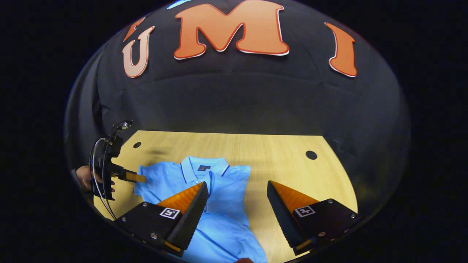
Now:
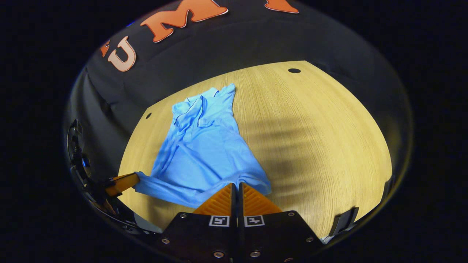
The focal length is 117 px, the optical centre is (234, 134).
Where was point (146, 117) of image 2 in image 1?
[134, 145]
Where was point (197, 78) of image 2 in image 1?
[205, 127]
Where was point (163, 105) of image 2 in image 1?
[156, 143]
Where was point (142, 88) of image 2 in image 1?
[139, 109]
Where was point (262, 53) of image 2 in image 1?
[288, 124]
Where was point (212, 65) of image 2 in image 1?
[228, 121]
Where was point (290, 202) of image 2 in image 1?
out of view
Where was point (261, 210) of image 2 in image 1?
on the gripper
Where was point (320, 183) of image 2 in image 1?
out of view
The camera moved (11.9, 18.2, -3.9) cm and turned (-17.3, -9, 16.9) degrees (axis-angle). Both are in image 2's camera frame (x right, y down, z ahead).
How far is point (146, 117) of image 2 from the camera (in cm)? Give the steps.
Match in image 1: (134, 145)
Lens distortion: too large to triangulate
Depth by eye ≈ 57.6 cm
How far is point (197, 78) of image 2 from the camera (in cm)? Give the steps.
Match in image 1: (205, 127)
Lens distortion: too large to triangulate
Depth by eye ≈ 54.5 cm
